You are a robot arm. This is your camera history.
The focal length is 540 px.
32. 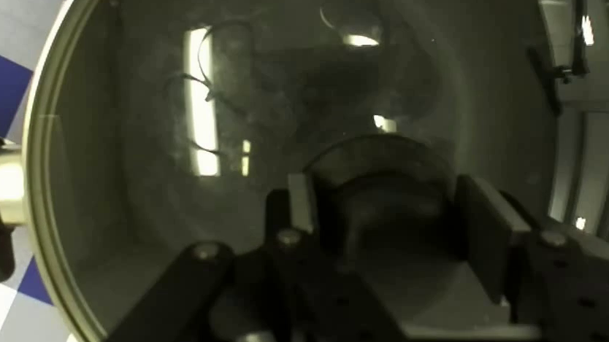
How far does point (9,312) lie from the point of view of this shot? I'd say 33.8 cm.
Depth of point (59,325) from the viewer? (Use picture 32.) It's 34.3 cm away.
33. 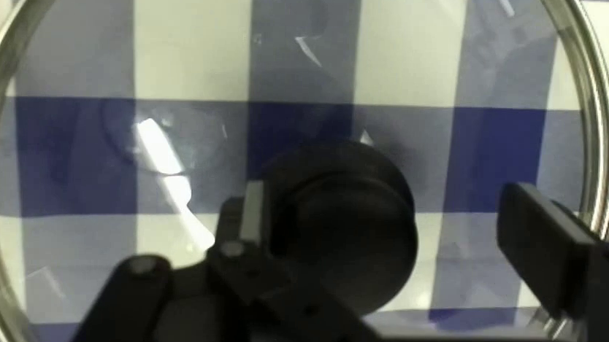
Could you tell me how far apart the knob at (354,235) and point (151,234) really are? My estimate is 8.4 cm.
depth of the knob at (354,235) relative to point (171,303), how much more 5.7 cm more distance.
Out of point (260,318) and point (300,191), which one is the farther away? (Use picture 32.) That would be point (300,191).
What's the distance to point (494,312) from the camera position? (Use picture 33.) It's 24.5 cm away.
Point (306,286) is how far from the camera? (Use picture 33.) Point (306,286) sits about 10.1 cm away.
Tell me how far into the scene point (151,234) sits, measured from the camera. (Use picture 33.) The depth is 20.6 cm.
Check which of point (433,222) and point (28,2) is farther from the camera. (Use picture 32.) It would be point (28,2).
